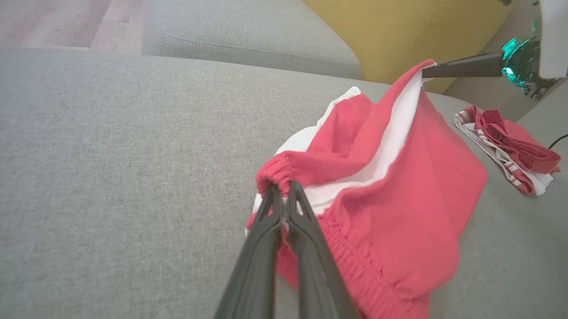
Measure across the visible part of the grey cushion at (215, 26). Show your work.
True span ≈ 52.9 cm
Edges: (146, 18), (343, 41)
Span in the image = √((343 - 146)² + (41 - 18)²) = 198 px
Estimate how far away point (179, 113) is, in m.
0.21
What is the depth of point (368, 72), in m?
0.67
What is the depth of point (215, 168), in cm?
18.3
